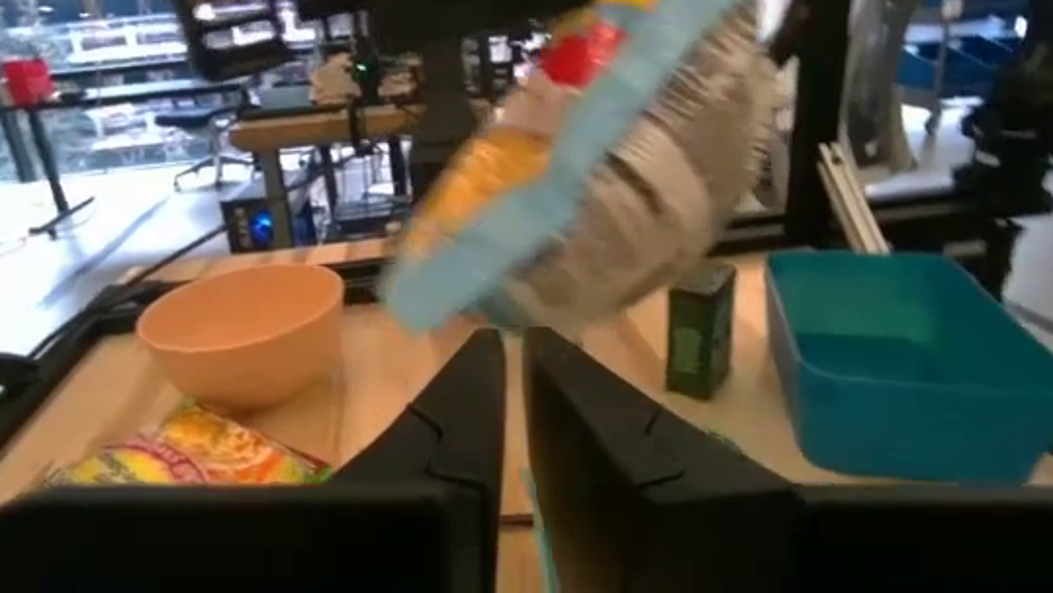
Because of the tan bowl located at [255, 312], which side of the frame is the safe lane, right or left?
Right
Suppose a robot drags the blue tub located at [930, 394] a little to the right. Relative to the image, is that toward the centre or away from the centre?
Away from the centre
